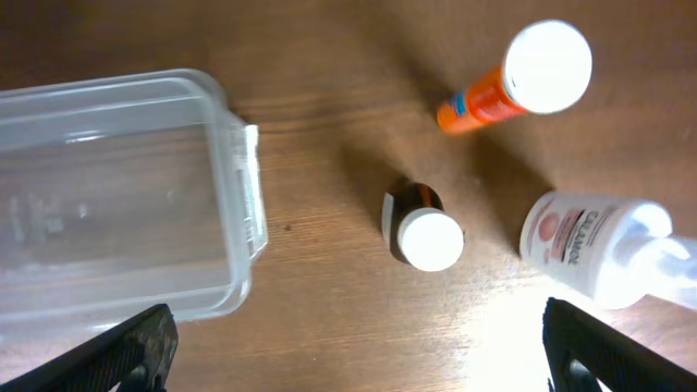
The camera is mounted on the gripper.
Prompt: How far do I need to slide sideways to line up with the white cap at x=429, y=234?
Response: Right: 1.6 in

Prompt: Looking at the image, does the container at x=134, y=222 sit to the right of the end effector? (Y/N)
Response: N

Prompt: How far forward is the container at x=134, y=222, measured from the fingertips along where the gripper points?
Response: 7.1 in

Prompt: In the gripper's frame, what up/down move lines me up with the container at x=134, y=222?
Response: Down: 2.7 in

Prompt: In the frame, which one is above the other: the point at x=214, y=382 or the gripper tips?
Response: The gripper tips

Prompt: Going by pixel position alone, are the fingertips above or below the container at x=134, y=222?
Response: Below

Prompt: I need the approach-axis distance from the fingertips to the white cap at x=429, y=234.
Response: 3.0 in

